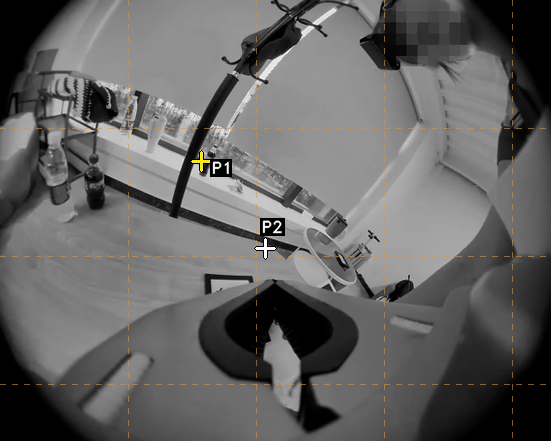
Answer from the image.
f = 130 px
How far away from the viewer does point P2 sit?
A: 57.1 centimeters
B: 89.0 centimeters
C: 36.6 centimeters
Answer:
A: 57.1 centimeters
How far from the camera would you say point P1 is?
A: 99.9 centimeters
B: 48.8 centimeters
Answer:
A: 99.9 centimeters
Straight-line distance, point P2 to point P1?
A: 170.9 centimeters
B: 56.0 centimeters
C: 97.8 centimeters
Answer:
C: 97.8 centimeters
